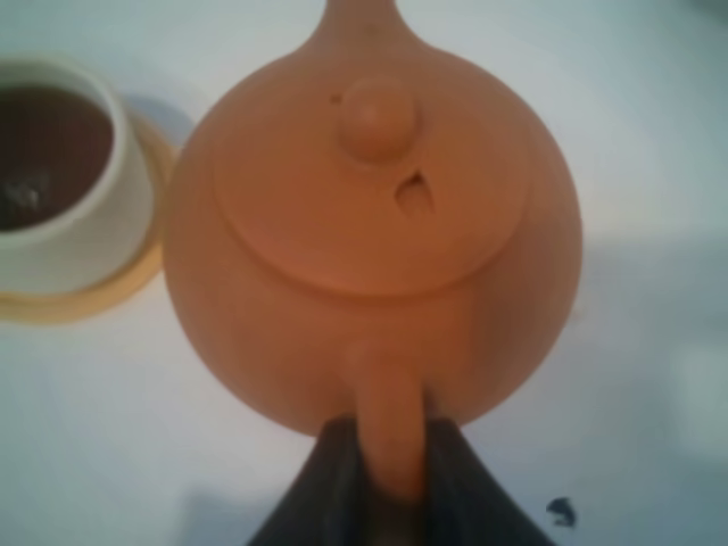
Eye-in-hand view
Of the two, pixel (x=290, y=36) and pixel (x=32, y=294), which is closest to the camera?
Pixel (x=32, y=294).
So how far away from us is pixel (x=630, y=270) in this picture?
22.7 centimetres.
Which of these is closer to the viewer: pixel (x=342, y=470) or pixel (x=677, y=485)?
Pixel (x=342, y=470).
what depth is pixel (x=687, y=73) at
25.7 centimetres.
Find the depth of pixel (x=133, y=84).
23.0 centimetres.
